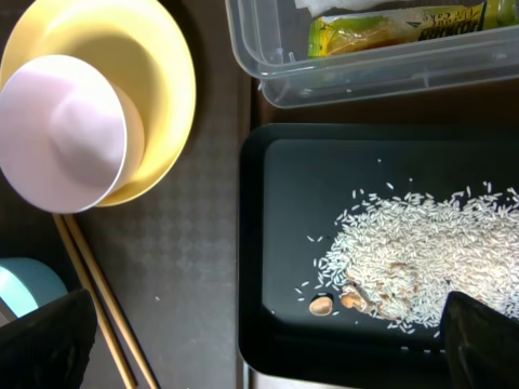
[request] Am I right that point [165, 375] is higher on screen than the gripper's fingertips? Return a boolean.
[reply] False.
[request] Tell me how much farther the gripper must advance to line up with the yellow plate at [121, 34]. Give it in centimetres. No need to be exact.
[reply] Close to 25 cm.
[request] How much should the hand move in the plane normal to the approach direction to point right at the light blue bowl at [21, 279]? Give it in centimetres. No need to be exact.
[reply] The gripper should go 20 cm left and 11 cm down.
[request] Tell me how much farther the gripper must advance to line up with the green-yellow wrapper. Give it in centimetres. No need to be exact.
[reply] Close to 19 cm.
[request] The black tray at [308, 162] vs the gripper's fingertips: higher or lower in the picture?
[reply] In the picture, the black tray at [308, 162] appears higher than the gripper's fingertips.
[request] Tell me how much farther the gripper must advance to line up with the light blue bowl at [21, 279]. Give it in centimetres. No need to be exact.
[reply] Close to 16 cm.
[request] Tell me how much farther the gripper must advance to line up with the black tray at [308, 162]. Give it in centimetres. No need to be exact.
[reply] Close to 19 cm.
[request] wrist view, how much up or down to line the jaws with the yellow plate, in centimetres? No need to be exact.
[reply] 7 cm up in the tool frame.
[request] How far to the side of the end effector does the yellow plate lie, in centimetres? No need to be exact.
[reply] It's 12 cm left.
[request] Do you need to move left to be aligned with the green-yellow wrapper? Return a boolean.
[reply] False
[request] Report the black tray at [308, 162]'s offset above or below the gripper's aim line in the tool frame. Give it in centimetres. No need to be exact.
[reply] The gripper's vertical error to the black tray at [308, 162], expressed in its own frame, is 2 cm down.
